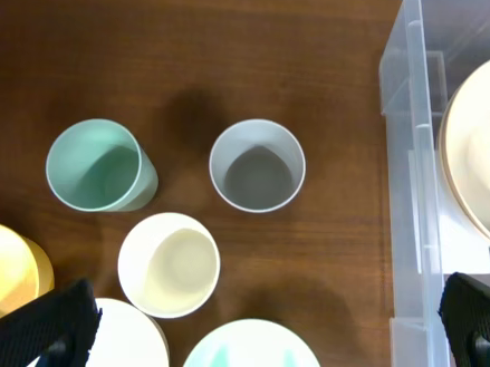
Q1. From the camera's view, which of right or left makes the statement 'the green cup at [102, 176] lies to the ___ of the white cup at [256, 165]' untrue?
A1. right

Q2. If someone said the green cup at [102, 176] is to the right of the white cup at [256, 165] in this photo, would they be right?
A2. no

